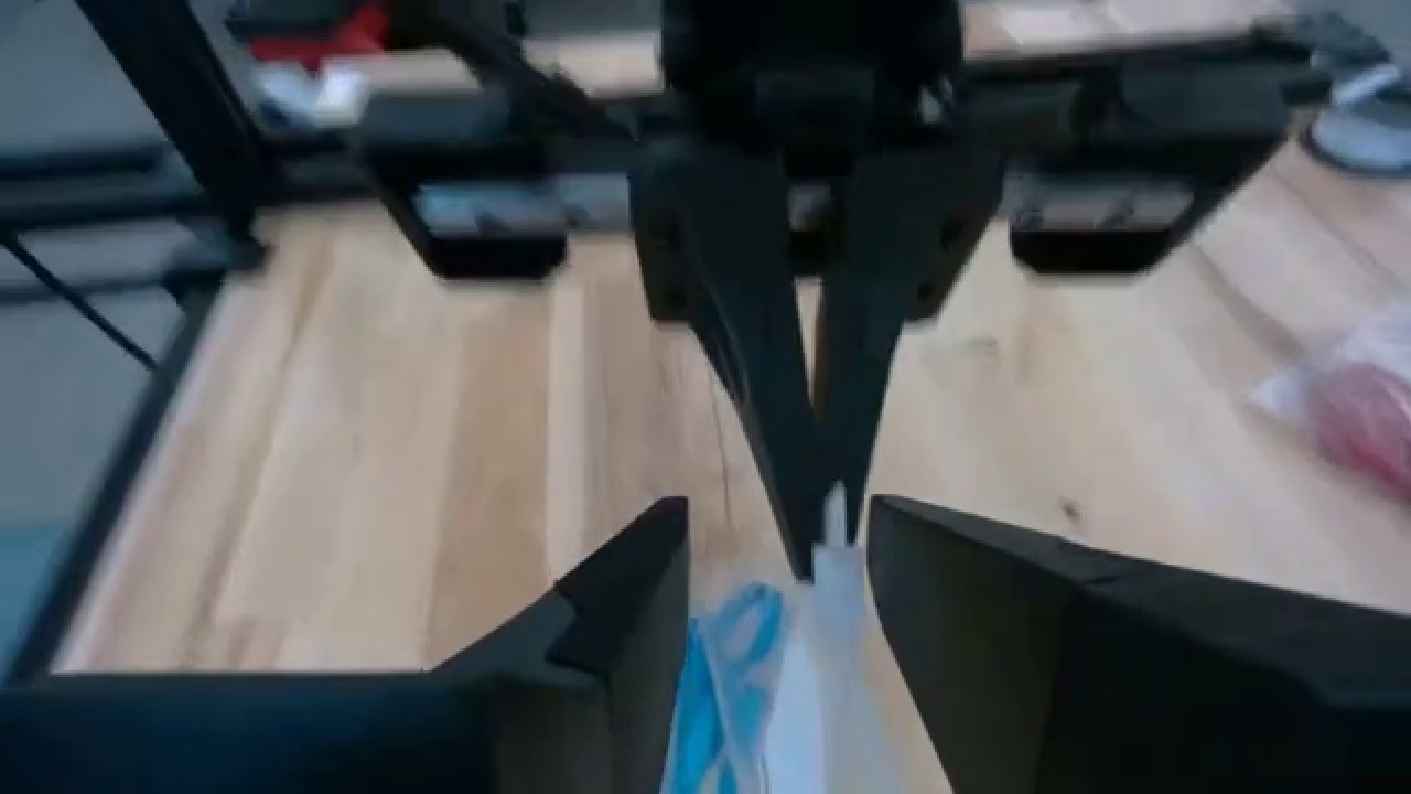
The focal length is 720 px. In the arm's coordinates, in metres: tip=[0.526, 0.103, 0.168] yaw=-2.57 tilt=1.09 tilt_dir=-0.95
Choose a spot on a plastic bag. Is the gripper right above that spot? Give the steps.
Plastic bag: at (1339, 395)
Going straight down, the gripper lands: below the picture
Offset right in the picture ≈ 0.261 m
Offset up in the picture ≈ 0.158 m
Picture right, in the arm's axes = (cos(yaw), sin(yaw)) = (cos(-2.57), sin(-2.57)) = (-0.841, -0.541)
Picture up, in the arm's axes = (-sin(yaw), cos(yaw)) = (0.541, -0.841)
Move = offset right × picture right + offset up × picture up = 0.261 × (-0.841, -0.541) + 0.158 × (0.541, -0.841) = (-0.134, -0.274) m
Goal = tip + move = (0.526, 0.103) + (-0.134, -0.274) = (0.392, -0.171) m
Distance to move = √((-0.134)² + (-0.274)²) = 0.305 m
Lined up (within 0.02 m)? 0.305 ≥ 0.02, so no
